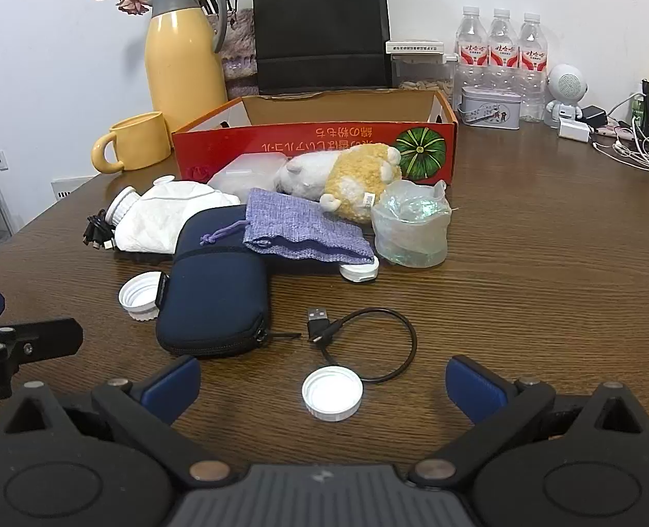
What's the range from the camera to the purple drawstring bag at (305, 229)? 26.5 centimeters
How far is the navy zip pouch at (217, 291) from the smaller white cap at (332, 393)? 9.5 centimeters
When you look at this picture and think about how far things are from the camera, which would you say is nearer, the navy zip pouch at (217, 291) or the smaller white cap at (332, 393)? The smaller white cap
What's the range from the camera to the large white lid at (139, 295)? 25.3 centimeters
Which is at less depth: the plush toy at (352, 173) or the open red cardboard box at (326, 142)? The plush toy
